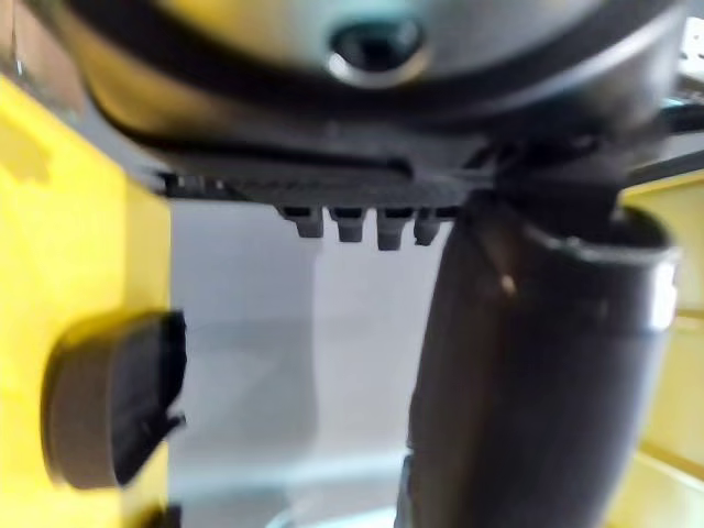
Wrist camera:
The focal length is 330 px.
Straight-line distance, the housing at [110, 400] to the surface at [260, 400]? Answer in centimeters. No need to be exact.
I get 48 cm.
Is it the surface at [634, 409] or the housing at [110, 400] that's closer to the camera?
Looks like the surface at [634, 409].
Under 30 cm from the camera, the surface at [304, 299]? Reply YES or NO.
NO
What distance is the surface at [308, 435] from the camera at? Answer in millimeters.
That's 723 mm.
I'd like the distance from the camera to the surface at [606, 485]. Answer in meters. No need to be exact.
That's 0.05 m.
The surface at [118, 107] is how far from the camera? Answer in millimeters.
Roughly 45 mm.
